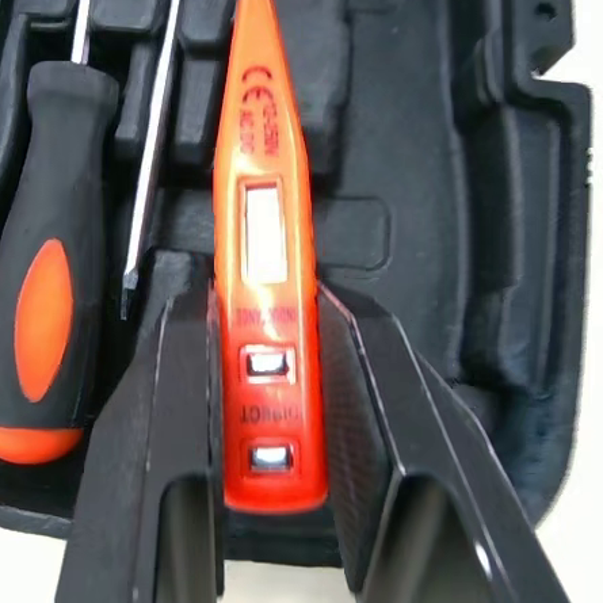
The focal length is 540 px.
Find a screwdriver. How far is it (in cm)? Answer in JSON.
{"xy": [264, 236], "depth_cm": 9.4}
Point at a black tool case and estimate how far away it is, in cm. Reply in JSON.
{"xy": [447, 155], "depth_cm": 13.3}
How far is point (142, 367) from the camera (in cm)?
6.9
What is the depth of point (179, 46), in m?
0.124
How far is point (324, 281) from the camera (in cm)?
9.5
